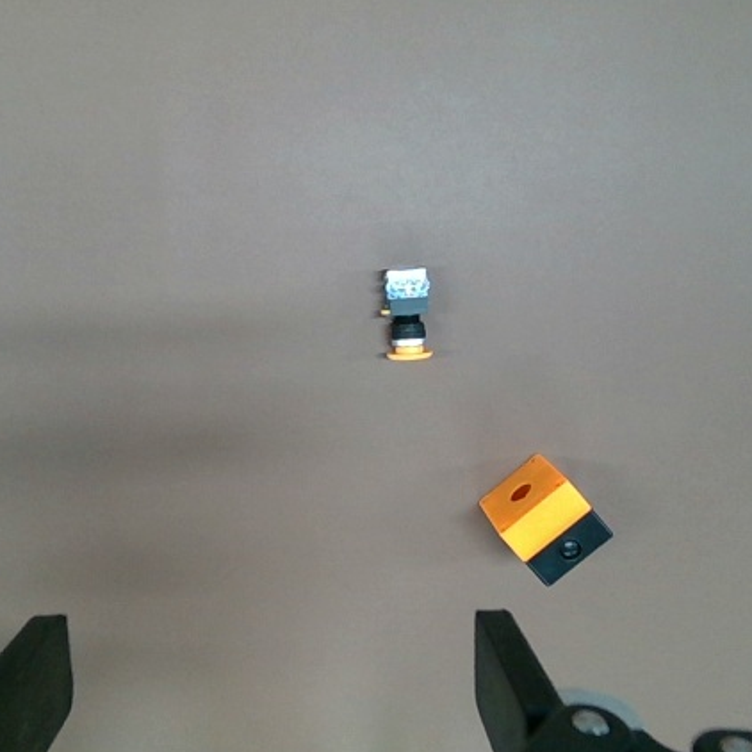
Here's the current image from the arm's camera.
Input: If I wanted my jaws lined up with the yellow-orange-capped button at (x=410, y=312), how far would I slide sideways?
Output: 9.1 centimeters right
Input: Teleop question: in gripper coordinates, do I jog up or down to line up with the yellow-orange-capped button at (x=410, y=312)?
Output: up
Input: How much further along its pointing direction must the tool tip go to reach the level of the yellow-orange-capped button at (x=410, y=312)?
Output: 41.2 centimeters
